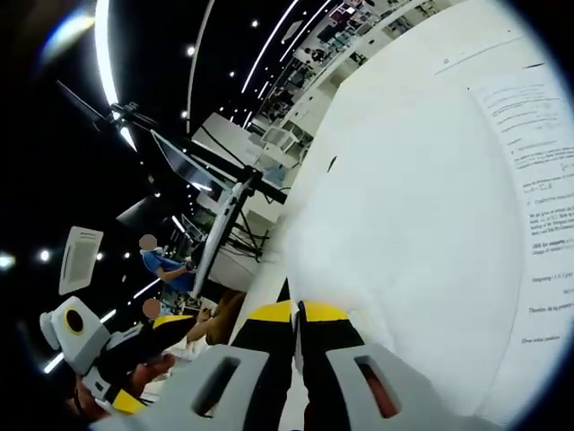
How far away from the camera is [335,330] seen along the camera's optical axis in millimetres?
75

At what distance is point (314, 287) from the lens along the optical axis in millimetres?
222

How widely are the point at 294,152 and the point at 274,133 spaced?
495mm

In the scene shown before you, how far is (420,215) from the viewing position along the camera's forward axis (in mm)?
135

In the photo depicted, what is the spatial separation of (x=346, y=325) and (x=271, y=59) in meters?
5.88

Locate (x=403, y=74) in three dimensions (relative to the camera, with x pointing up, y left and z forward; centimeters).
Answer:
(31.9, -23.8, 27.0)

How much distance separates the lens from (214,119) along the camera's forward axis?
402.5cm

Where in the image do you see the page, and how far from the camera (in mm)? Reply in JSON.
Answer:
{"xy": [404, 225], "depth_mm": 147}

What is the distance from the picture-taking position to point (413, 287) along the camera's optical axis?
0.11 meters

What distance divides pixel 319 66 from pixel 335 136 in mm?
5075

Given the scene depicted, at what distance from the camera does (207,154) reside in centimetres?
48.0

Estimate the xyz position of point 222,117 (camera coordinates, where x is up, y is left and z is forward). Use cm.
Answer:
(266.1, 185.2, 415.8)

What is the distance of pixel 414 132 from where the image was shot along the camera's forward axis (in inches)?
7.16

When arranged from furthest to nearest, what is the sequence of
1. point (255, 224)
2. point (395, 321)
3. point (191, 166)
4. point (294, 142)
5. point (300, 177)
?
point (294, 142), point (255, 224), point (300, 177), point (191, 166), point (395, 321)

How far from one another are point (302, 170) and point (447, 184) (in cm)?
43.8

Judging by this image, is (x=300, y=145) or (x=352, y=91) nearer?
(x=352, y=91)

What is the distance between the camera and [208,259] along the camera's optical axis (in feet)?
1.21

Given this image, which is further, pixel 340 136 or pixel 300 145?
pixel 300 145
